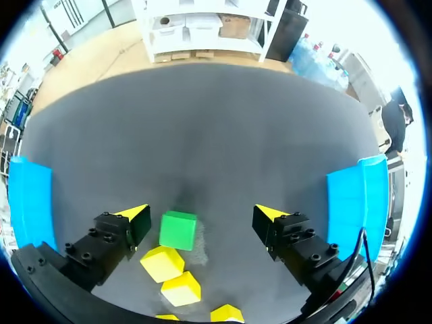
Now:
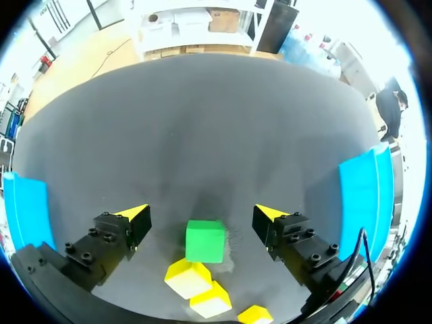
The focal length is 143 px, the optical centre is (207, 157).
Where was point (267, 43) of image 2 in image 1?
[276, 51]
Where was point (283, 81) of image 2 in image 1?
[275, 88]
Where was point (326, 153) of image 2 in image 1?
[315, 160]
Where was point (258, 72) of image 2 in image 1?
[250, 79]
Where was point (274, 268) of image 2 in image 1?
[250, 269]
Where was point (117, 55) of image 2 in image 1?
[128, 55]
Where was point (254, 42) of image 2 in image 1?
[263, 49]
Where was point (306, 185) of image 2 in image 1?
[289, 190]
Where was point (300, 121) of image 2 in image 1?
[288, 127]
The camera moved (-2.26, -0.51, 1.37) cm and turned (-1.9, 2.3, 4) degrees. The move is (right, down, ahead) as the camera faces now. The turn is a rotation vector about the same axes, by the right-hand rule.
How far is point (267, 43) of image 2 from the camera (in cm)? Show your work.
In image 1: (276, 51)
Lens distortion: too large to triangulate
Depth ≈ 101.5 cm
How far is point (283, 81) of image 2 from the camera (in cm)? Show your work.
In image 1: (275, 88)
Lens distortion: too large to triangulate
Depth ≈ 16.2 cm
